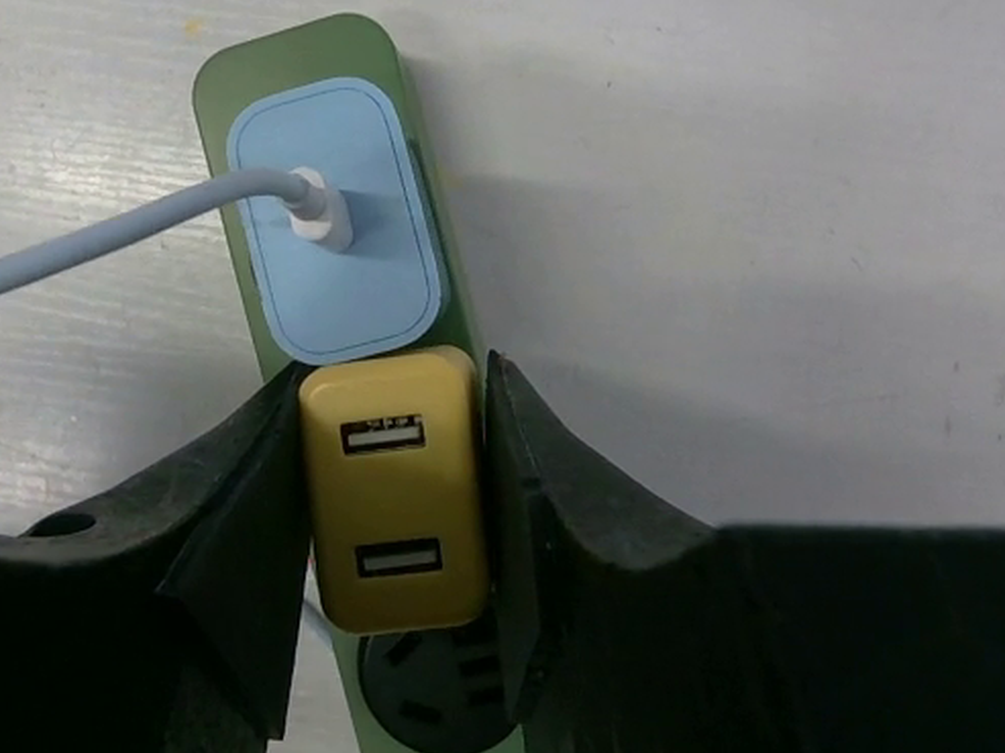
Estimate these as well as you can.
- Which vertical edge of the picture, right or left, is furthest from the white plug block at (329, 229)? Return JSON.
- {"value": "right"}
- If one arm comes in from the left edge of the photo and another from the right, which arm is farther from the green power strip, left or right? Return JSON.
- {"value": "right"}
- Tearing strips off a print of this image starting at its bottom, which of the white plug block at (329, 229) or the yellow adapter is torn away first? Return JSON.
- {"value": "the yellow adapter"}
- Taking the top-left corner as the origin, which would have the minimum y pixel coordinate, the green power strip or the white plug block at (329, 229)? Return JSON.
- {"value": "the green power strip"}
